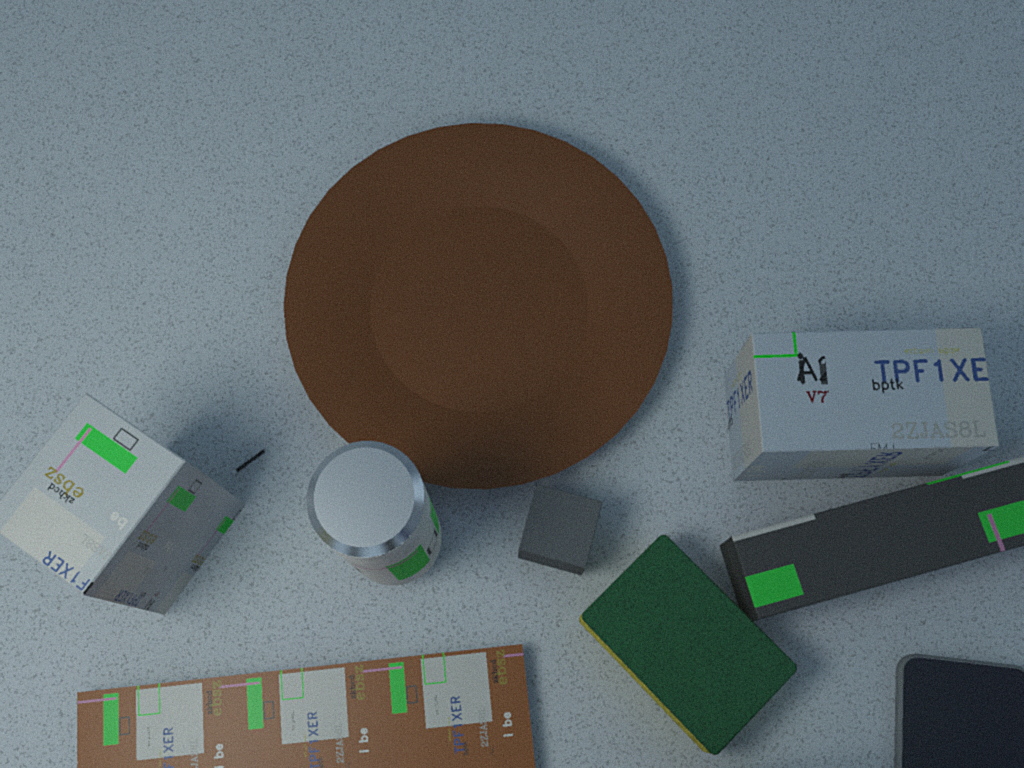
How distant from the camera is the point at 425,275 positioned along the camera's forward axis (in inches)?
25.99

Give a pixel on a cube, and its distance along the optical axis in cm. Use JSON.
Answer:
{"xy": [559, 529], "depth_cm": 58.5}

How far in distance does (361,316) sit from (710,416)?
0.698ft

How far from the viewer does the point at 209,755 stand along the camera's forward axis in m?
0.577

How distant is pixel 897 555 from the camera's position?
58.0 cm

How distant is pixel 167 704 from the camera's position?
0.584 m

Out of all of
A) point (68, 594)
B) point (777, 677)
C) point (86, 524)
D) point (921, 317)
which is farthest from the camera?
point (921, 317)

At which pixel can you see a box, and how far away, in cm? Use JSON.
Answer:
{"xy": [115, 511], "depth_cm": 50.3}

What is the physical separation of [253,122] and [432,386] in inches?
8.22

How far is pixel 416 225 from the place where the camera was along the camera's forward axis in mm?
669

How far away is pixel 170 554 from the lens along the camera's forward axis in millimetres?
562

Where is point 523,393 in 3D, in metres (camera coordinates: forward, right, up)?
(0.640, 0.007, -0.006)

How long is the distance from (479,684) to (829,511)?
8.17 inches

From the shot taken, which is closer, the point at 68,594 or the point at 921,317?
the point at 68,594

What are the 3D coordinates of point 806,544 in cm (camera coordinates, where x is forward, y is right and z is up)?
(58.1, 15.5, -8.5)

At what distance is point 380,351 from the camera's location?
64.7 cm

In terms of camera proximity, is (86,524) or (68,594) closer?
(86,524)

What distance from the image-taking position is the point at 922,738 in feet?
1.913

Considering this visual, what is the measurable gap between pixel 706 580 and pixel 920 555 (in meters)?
0.113
